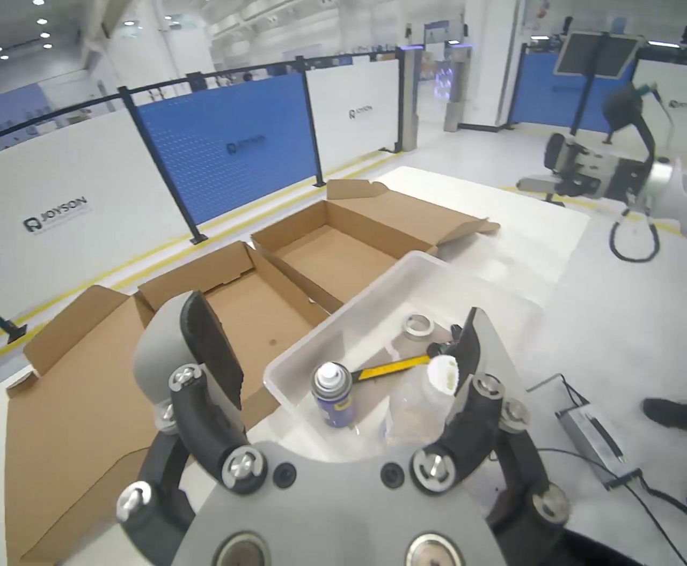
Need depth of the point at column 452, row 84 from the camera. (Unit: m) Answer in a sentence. The point at column 452, row 84 has a depth from the camera of 3.52m.
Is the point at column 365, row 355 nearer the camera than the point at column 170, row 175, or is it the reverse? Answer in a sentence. The nearer to the camera, of the point at column 365, row 355 and the point at column 170, row 175, is the point at column 365, row 355.
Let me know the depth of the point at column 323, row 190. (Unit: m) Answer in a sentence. Along the camera's viewing axis, the point at column 323, row 190 is 2.83m out.
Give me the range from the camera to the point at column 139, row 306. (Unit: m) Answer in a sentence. Measured from the camera, the point at column 139, row 306 is 0.43m away.
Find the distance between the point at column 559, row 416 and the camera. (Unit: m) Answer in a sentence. From the lens, the point at column 559, row 416 is about 0.92m away.
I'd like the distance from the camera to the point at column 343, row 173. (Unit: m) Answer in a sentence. The point at column 343, row 173 lies at roughly 2.96m from the camera.
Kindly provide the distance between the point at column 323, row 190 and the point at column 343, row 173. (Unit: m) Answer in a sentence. The distance of the point at column 323, row 190 from the point at column 343, row 173 is about 0.36m.
